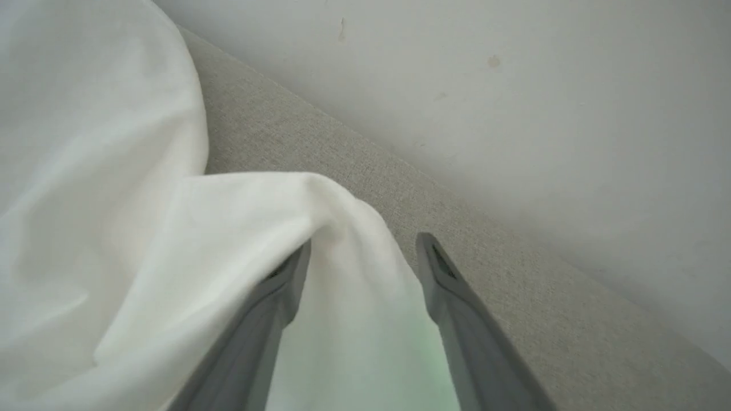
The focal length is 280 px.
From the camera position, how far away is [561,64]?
18.3 cm

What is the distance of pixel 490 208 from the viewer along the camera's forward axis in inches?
12.62

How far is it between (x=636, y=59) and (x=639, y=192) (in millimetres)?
120

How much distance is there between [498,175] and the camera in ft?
0.919

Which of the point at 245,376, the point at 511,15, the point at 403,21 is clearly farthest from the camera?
the point at 403,21

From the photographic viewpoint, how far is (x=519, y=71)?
0.651 ft

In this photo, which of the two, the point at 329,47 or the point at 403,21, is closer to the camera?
the point at 403,21

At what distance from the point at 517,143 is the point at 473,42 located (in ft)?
0.314

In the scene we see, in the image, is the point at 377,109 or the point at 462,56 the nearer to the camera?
the point at 462,56

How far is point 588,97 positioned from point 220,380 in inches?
10.05

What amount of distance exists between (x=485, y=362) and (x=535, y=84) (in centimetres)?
20.8

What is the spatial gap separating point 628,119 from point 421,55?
0.509 feet

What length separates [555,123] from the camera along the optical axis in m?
0.215

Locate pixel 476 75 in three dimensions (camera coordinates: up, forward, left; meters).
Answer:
(0.099, 0.215, -0.088)

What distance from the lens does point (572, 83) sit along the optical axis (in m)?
0.189

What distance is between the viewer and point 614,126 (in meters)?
0.197

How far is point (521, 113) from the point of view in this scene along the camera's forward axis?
222 millimetres

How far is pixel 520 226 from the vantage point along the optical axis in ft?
1.055

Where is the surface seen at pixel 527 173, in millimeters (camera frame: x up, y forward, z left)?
(29, 263, -155)

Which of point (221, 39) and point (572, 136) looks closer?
point (572, 136)

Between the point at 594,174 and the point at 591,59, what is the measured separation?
0.103 meters

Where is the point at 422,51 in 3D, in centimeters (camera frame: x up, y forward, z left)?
(12.0, 21.9, -4.8)

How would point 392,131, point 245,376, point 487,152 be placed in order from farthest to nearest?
point 392,131, point 487,152, point 245,376
